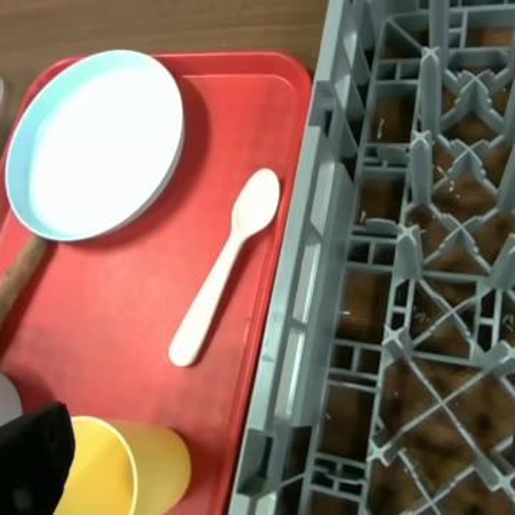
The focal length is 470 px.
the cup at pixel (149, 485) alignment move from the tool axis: left: 8.0 cm, down: 15.1 cm
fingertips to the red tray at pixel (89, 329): 32.6 cm
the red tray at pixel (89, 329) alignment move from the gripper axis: left: 16.7 cm, down: 13.9 cm
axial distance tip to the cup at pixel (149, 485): 10.8 cm
